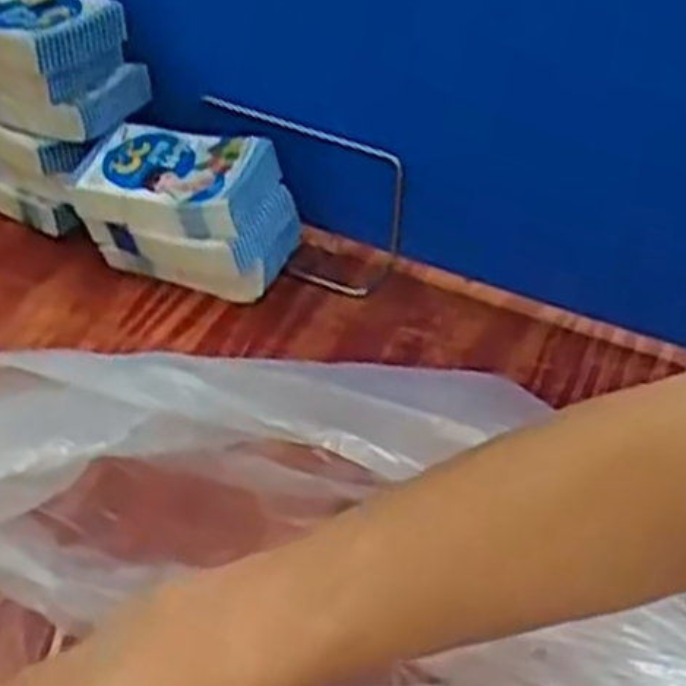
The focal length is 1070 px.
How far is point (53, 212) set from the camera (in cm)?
70.9

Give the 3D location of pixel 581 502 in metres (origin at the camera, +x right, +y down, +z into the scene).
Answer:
(0.078, 0.052, 0.341)

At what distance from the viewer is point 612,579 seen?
1.147 ft

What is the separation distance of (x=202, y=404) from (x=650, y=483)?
0.170m

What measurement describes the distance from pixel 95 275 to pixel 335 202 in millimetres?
160

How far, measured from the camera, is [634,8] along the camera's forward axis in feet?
2.318

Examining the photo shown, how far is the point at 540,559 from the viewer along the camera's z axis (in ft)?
1.128

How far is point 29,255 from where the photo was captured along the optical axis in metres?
0.707

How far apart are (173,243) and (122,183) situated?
45 mm

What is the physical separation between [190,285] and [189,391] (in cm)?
27.8

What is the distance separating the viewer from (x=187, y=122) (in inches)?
29.53

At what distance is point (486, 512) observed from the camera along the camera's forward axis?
13.71 inches

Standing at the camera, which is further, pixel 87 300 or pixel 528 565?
pixel 87 300

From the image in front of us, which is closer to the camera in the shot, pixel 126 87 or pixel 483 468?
pixel 483 468

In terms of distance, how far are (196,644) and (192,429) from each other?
10.5 cm

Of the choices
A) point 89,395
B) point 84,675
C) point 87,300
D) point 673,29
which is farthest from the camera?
point 673,29

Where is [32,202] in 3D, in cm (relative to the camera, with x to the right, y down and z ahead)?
(-19.6, -8.8, 71.9)

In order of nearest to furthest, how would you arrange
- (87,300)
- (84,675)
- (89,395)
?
(84,675)
(89,395)
(87,300)

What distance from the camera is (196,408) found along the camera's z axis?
1.351 ft

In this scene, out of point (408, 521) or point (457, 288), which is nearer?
point (408, 521)

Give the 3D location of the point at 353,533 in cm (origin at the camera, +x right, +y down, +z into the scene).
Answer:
(0.3, 6.2, 34.9)

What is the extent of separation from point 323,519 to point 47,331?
261 mm

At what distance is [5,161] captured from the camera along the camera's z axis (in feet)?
2.333
